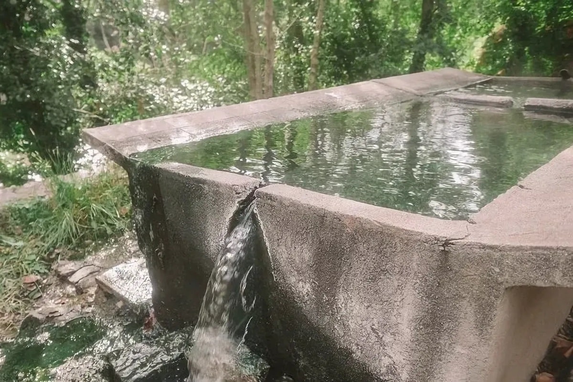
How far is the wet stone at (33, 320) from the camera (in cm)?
371.9
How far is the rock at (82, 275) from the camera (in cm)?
421.1
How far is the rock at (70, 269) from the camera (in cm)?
426.2
